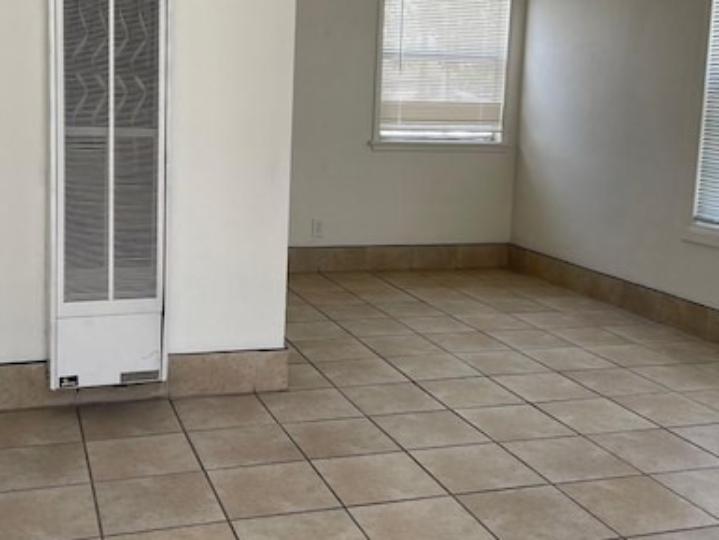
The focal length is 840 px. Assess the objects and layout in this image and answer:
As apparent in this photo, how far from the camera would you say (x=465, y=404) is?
351 cm

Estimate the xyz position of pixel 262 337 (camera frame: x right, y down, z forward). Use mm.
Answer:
(-405, 276, 3491)

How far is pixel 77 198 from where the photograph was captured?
2920 millimetres

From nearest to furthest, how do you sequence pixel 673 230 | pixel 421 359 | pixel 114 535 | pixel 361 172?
pixel 114 535 → pixel 421 359 → pixel 673 230 → pixel 361 172

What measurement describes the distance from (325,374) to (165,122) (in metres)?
1.39

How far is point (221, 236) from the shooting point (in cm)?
334

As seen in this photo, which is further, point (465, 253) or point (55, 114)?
point (465, 253)

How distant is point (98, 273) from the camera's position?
9.85 ft

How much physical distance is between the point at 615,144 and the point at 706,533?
316cm

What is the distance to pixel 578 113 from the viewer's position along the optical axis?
563 centimetres

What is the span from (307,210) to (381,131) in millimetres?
763

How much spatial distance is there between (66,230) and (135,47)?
27.5 inches

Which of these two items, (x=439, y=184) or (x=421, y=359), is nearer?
(x=421, y=359)

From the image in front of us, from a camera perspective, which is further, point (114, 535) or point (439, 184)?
point (439, 184)

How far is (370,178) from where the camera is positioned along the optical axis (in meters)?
5.89

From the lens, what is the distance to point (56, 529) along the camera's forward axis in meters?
2.33

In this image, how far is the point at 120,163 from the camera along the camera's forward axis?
9.68 feet

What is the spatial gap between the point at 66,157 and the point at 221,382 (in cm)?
112

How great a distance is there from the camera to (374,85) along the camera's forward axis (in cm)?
575

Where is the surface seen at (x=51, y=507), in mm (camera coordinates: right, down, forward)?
(-901, 692, 2446)

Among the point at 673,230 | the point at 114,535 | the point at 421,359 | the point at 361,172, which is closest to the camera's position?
the point at 114,535

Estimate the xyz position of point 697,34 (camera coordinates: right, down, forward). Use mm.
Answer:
(1830, -1284, 4655)

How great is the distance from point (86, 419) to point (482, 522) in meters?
1.49
